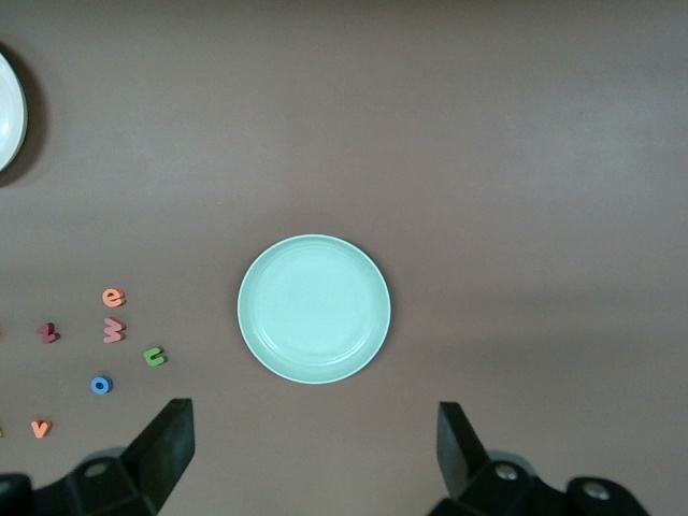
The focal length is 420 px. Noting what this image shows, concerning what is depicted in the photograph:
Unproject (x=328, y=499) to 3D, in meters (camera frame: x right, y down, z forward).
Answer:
(-0.027, 0.347, 0.598)

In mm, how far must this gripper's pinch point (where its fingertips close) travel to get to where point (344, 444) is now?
469

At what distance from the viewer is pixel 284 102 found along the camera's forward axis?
0.533m

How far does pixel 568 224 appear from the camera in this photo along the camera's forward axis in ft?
1.775

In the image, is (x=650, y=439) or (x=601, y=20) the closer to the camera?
(x=601, y=20)

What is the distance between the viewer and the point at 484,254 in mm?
549

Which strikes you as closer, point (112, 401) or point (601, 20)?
point (601, 20)

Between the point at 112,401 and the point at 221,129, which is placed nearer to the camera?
the point at 221,129

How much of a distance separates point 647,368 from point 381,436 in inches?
14.80

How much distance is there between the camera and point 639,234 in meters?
0.540

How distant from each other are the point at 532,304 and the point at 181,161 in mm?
504

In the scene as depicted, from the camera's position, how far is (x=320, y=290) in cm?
55.4

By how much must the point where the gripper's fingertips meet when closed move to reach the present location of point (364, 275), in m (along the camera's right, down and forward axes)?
(0.035, -0.039, 0.382)

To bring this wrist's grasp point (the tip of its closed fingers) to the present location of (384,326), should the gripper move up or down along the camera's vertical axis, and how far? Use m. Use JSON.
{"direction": "down", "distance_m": 0.027}

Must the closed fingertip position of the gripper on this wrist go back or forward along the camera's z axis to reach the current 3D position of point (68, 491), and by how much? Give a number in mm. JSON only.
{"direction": "back", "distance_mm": 65}

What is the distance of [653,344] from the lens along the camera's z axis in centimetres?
55.6

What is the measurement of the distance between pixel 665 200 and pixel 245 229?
55.0cm

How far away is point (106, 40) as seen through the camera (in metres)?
0.531

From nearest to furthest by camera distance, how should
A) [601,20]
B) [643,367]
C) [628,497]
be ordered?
[628,497] < [601,20] < [643,367]

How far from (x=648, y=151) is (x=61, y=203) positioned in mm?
776

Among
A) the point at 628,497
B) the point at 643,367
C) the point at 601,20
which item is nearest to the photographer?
the point at 628,497

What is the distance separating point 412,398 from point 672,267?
1.268 ft

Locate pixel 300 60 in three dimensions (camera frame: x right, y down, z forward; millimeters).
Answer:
(-59, -253, 527)

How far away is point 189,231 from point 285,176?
0.149 m

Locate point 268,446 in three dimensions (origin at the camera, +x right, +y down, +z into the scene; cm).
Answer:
(-11.2, 26.7, 59.1)

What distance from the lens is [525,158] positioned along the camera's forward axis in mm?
533

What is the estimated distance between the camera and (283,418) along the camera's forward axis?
0.585 meters
